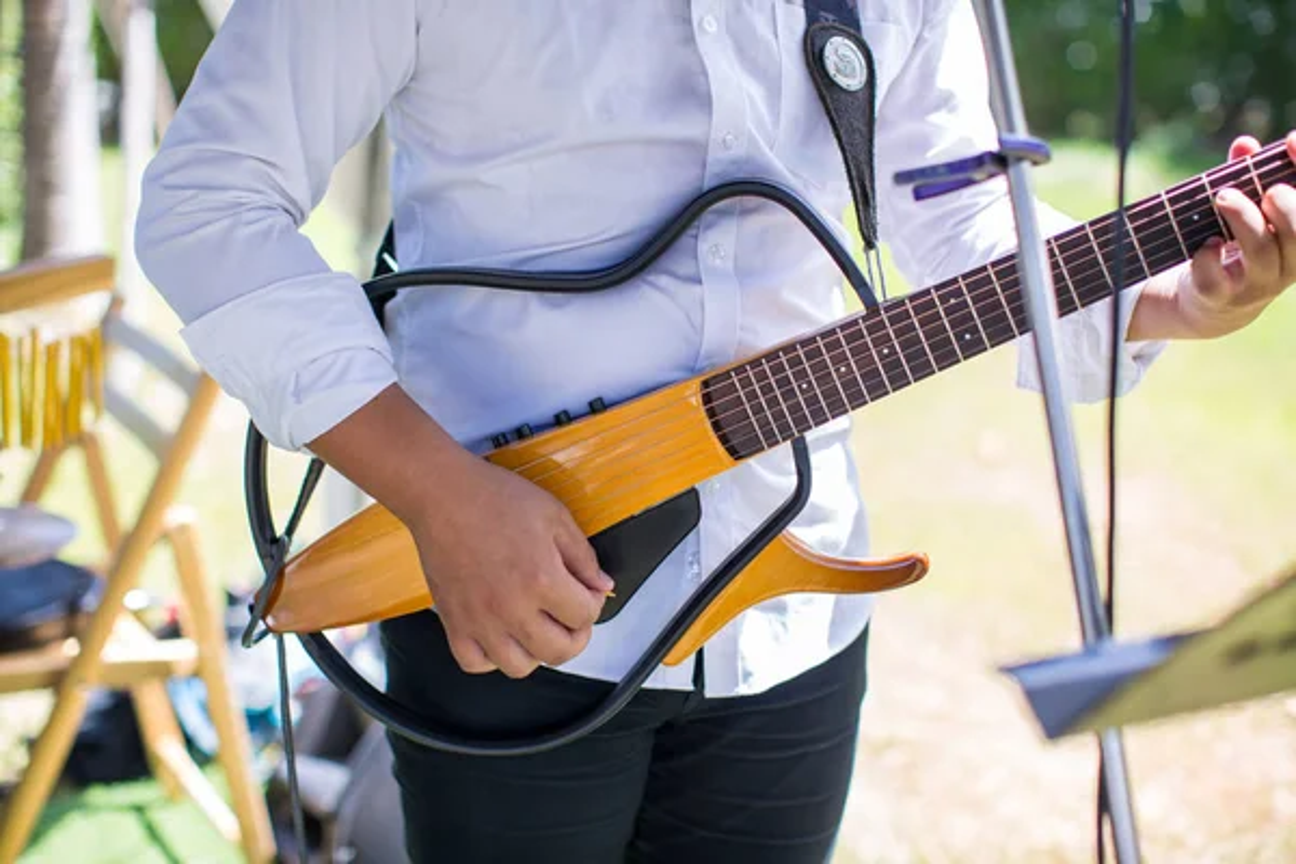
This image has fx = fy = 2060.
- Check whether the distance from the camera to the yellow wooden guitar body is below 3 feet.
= No
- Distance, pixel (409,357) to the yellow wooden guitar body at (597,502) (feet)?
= 0.6
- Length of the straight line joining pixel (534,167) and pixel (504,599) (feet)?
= 1.0
